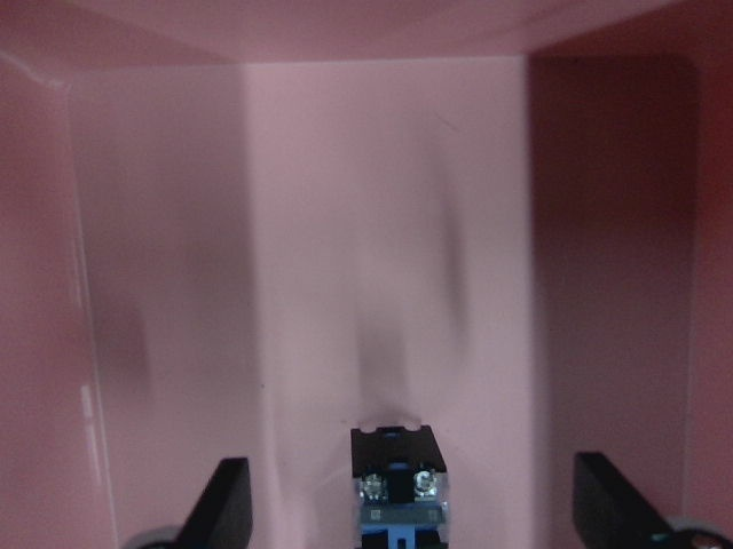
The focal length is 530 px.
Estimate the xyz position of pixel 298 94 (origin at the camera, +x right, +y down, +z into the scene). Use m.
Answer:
(-0.024, -0.063, 0.182)

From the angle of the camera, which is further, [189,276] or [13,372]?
[189,276]

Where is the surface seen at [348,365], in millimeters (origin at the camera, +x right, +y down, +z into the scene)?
(-7, 33, 195)

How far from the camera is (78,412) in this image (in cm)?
18.6

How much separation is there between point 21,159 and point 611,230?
199mm

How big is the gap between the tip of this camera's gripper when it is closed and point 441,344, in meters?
0.05

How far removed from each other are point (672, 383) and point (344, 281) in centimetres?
13.2

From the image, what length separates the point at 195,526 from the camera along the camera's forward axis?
0.11m

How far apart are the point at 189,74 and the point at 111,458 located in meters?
0.14

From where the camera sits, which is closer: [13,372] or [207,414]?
[13,372]

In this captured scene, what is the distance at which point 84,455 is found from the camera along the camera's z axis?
189 millimetres

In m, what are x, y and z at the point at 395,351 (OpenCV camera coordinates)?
(0.010, 0.028, 0.195)

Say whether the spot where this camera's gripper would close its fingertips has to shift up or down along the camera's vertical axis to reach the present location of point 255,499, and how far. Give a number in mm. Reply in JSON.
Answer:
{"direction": "down", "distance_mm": 26}

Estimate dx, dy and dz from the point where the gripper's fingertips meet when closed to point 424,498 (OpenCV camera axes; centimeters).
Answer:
(0.5, 1.1, 0.4)

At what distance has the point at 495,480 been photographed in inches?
8.02

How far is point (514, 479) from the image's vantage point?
20.4cm

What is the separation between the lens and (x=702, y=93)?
189 mm

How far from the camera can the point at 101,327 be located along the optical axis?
18.7 cm

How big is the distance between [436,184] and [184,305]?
9.9 cm

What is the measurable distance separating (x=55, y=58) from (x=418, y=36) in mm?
117

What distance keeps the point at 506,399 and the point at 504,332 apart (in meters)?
0.03

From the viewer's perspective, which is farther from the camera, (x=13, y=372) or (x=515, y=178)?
(x=515, y=178)

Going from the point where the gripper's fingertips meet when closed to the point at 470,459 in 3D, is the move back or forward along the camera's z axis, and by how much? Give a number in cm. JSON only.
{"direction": "forward", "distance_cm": 4.2}

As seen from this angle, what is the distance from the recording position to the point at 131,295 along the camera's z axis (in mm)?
187

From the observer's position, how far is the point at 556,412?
202 millimetres
